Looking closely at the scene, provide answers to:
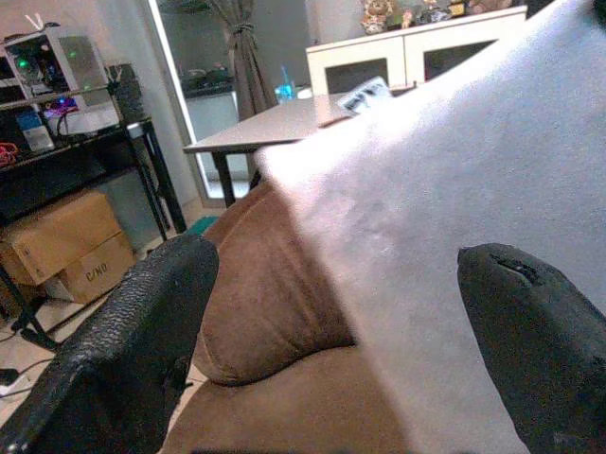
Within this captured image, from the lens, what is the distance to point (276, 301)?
68.9 centimetres

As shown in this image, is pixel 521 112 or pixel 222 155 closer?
pixel 521 112

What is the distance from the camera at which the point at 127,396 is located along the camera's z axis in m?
0.06

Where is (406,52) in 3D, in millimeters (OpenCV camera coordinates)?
(334, -590, 1301)

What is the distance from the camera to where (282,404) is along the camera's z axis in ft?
2.08

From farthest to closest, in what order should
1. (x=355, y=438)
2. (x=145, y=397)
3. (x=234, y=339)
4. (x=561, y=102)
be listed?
(x=234, y=339), (x=355, y=438), (x=561, y=102), (x=145, y=397)

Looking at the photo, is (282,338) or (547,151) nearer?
(547,151)

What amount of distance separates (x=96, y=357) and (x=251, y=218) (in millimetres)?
642

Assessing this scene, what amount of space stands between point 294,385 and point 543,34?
2.058 ft

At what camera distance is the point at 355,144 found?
22.5 centimetres

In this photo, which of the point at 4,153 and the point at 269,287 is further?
the point at 4,153

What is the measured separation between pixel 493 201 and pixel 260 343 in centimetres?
57.1

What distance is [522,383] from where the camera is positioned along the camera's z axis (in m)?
0.07

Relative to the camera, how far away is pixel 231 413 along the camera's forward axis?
63.6 centimetres

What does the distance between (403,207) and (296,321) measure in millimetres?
537

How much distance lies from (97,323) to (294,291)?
643 millimetres

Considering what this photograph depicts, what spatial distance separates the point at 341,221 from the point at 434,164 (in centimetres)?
6.2

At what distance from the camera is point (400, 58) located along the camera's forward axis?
51.92 inches

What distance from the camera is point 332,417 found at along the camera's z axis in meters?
0.59

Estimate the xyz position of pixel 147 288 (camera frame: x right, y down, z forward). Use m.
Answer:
(-0.029, 0.011, 0.069)

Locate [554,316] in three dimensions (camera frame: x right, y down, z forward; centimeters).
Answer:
(4.2, 1.5, 6.6)

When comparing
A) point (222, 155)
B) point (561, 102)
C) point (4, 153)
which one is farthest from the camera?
point (4, 153)

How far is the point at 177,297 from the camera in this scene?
7.4cm
